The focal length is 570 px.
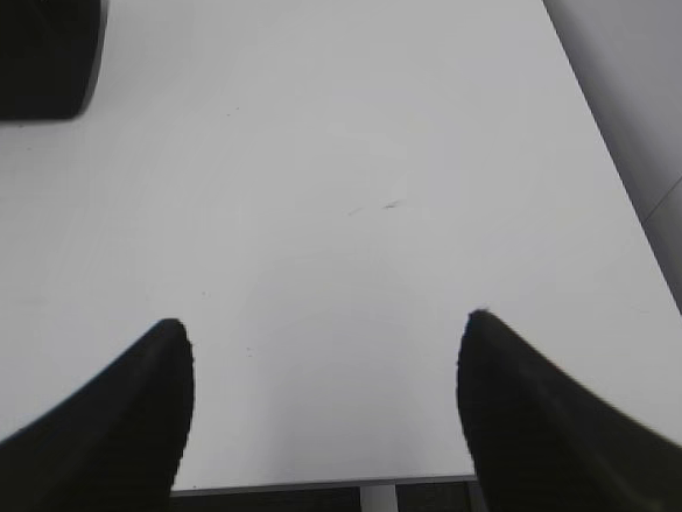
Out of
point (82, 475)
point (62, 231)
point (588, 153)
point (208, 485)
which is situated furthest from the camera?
point (588, 153)

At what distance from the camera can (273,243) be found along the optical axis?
0.388 meters

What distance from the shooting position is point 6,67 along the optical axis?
39.4 cm

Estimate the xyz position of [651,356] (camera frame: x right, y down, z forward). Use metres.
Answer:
(0.194, 0.063, 0.364)

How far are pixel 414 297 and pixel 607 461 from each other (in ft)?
0.997

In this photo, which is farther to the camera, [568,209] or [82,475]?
[568,209]

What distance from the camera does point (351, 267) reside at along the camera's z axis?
15.04 inches

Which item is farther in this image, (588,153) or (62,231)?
(588,153)

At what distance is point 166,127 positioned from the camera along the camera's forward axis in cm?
43.8

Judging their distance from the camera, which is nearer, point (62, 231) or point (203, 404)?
point (203, 404)

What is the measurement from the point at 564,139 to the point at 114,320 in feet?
1.179

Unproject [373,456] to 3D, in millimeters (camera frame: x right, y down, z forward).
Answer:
(18, 111, 320)

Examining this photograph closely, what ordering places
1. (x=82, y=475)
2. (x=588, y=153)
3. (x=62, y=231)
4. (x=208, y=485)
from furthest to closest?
(x=588, y=153) → (x=62, y=231) → (x=208, y=485) → (x=82, y=475)

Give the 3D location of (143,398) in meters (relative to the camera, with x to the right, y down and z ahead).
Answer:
(-0.031, 0.022, 0.091)

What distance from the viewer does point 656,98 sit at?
0.455 metres

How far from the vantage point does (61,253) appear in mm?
374

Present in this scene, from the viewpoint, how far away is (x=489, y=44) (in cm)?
51.2

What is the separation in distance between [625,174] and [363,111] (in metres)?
0.234

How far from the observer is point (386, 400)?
33.7 centimetres

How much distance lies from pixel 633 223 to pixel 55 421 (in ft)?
1.391

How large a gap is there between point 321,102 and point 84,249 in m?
0.212

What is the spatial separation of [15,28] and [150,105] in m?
0.103

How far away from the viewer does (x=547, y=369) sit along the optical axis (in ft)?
0.312
